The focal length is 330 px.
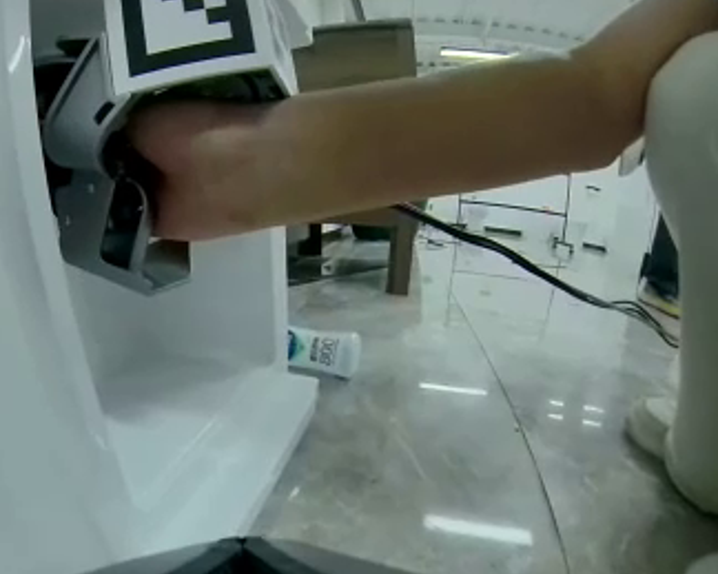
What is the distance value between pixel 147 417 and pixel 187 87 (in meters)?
0.251

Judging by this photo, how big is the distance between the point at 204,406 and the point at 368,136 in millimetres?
248

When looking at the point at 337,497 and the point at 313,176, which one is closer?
the point at 313,176

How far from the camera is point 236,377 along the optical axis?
1.042ft

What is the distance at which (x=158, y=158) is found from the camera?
5.37 inches

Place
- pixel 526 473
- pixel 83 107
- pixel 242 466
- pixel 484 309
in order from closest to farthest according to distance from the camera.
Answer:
1. pixel 83 107
2. pixel 242 466
3. pixel 526 473
4. pixel 484 309

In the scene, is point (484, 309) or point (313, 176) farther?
point (484, 309)

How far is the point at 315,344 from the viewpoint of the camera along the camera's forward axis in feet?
1.610

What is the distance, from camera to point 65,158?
113 millimetres

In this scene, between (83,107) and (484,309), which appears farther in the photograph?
(484,309)

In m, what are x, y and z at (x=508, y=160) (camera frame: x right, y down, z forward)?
(0.064, -0.053, 0.148)

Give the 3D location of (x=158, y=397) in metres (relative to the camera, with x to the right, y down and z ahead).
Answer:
(-0.185, 0.100, 0.263)

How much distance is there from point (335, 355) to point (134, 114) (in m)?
0.408

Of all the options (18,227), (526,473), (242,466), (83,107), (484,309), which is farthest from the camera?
(484,309)

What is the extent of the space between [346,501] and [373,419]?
0.139 metres

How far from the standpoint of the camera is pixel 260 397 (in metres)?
0.312

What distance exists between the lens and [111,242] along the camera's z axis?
0.138 meters

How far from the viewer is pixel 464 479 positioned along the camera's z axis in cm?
31.6

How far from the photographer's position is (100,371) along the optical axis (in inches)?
10.56

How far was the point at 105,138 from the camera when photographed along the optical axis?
0.112 m

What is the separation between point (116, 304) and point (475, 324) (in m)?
0.739

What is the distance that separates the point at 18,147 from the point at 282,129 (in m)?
0.100

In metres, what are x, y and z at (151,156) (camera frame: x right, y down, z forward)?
(-0.089, -0.066, 0.136)
